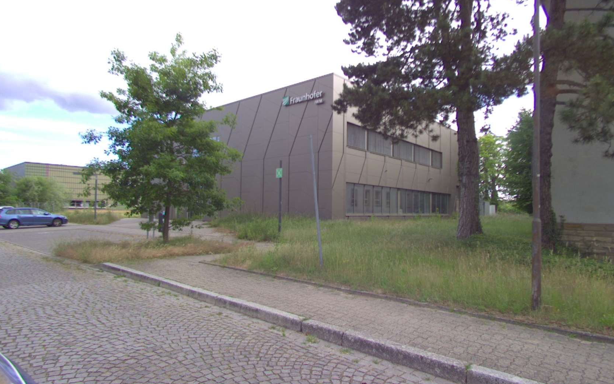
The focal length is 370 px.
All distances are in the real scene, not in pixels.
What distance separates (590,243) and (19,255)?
68.7ft

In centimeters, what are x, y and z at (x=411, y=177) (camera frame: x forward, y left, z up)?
(3206, -919, 127)

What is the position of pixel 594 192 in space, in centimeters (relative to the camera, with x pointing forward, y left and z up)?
(1457, -1153, -3)

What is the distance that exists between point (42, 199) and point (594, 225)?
7845 cm

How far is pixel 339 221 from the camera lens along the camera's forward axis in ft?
73.8

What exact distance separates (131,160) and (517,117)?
1972 inches

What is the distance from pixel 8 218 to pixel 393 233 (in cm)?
2636

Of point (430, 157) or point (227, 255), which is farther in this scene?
point (430, 157)

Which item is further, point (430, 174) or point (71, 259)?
point (430, 174)

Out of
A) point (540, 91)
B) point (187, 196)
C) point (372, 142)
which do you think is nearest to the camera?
point (540, 91)

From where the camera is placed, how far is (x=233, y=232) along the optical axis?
19.2 m

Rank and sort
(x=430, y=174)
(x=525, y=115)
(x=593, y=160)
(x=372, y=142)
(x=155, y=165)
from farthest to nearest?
(x=525, y=115) > (x=430, y=174) > (x=372, y=142) > (x=593, y=160) > (x=155, y=165)

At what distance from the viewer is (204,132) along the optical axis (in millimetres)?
12434

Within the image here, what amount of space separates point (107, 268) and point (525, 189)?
4580 cm

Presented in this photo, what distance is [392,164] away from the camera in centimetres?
2949

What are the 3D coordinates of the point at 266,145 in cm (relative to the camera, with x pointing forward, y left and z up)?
(2795, 303, 341)

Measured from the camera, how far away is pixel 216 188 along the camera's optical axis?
12.5 metres

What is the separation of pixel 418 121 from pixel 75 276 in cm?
916

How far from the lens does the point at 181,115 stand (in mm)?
13210

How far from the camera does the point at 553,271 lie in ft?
24.9

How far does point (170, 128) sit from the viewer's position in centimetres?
1219

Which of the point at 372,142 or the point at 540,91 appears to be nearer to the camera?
the point at 540,91

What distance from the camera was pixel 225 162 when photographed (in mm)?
13052
